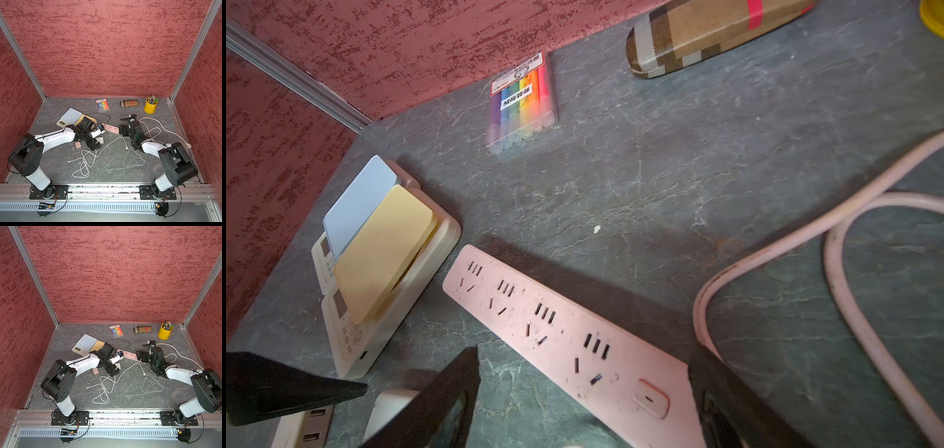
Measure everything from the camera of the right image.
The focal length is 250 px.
Operator: Please report the distance between the fingertips and the pink power strip at [556, 330]. In inches, please. Leave out the unit.
Robot: 2.9
Operator: Where does the pale blue plate at [359, 205] sit laterally compared with the fingertips? In inches, please.
Robot: left 12.5
Operator: How far must I translate sideways so my jaws align with the yellow plate at [381, 252]? In inches, please.
Robot: left 8.8
Operator: Going 18 inches along the direction the fingers point: short of the pale blue plate at [359, 205] still? Write 1 for yes and 0 for no.
Robot: 0
Operator: What distance along the pointing axis separates the jaws from the yellow plate at [381, 252]? In inches, please. Leave out the unit.
Robot: 6.7
